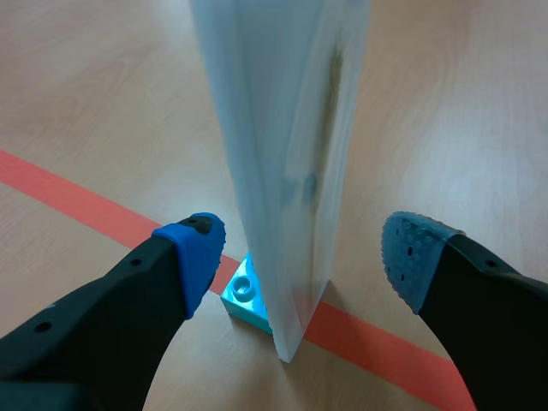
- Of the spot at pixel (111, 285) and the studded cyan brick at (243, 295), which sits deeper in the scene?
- The studded cyan brick at (243, 295)
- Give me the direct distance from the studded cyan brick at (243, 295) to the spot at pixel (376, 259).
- 7.0 centimeters
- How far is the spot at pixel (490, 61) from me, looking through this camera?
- 24.8 centimeters
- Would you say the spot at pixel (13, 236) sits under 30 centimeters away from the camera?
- Yes
